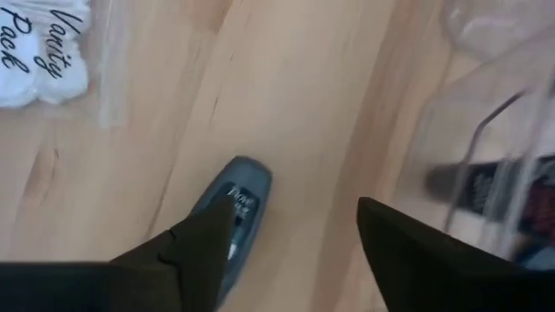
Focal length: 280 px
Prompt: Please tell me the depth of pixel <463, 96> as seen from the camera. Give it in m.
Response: About 0.204 metres.

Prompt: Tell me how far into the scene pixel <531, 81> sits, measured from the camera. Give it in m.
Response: About 0.206 metres.

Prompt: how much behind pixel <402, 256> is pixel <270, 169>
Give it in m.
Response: About 0.122 metres.

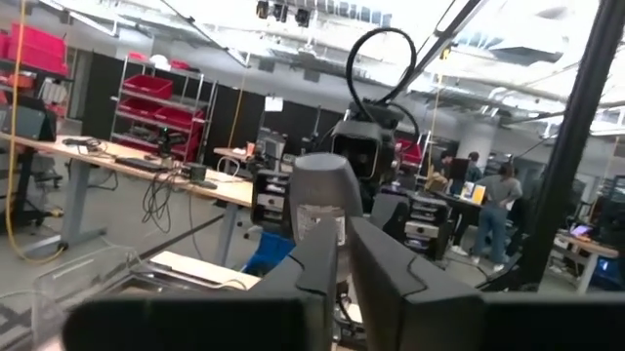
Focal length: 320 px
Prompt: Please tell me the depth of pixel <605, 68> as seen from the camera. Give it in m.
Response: About 0.521 metres.

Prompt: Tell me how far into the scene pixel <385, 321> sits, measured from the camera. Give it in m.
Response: About 0.069 metres.

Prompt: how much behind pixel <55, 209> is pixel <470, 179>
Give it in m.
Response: About 1.130 metres.

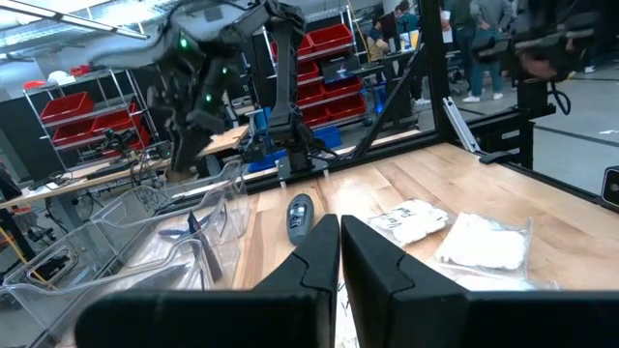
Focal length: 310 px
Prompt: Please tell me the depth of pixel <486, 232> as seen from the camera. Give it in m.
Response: About 0.359 metres.

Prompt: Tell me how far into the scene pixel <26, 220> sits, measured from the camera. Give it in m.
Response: About 2.854 metres.

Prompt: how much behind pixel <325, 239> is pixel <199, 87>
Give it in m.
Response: About 0.442 metres.

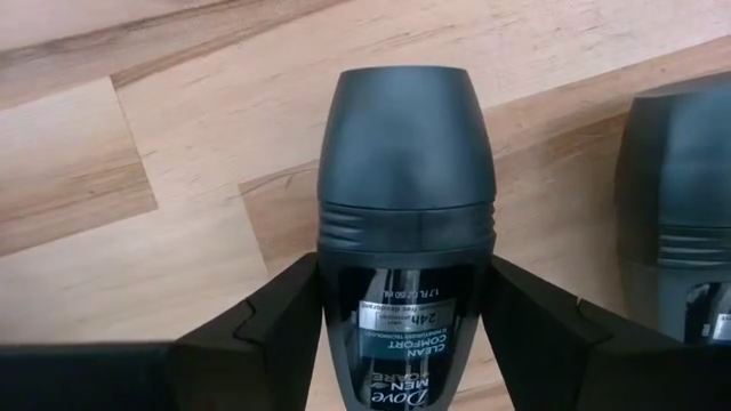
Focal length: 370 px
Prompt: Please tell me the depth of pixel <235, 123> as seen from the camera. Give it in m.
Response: About 0.120 metres.

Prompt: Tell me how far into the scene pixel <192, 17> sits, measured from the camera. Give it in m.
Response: About 0.115 metres.

